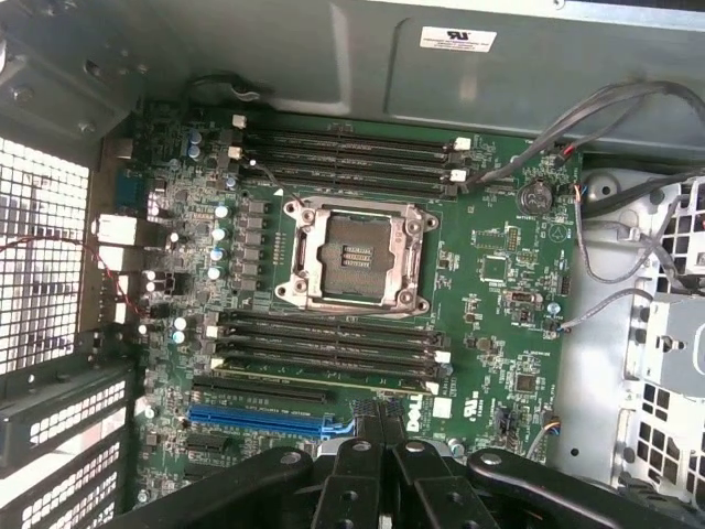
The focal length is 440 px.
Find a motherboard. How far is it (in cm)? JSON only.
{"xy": [322, 265], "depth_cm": 28.8}
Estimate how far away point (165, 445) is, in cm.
29.7
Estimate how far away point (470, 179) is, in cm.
27.2
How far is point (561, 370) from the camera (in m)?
0.303
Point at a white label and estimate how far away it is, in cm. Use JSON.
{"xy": [434, 38], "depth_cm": 18.3}
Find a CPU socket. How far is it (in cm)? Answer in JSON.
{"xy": [356, 259], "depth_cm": 28.9}
